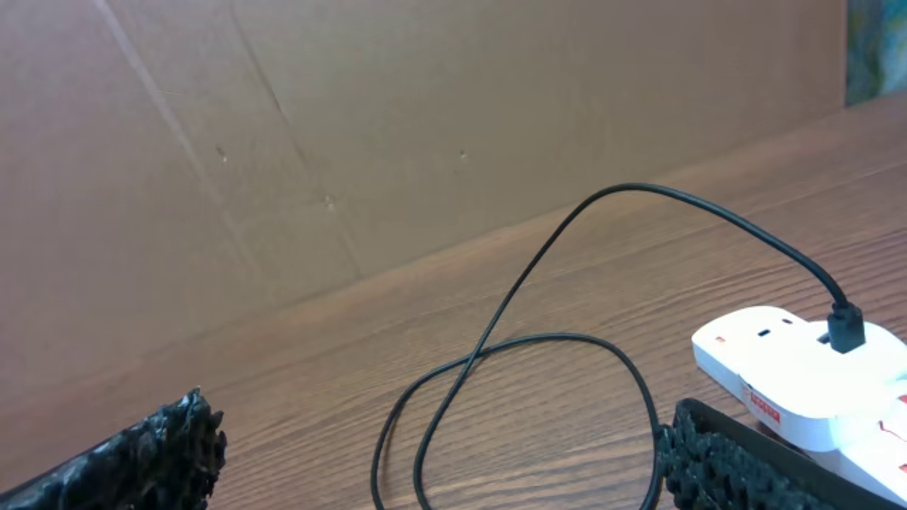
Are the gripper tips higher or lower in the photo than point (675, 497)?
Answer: higher
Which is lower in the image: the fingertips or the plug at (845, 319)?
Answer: the fingertips
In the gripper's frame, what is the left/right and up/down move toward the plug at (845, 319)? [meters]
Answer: right 0.186 m, then down 0.047 m
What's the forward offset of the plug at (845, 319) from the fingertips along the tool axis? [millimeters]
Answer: 112 mm
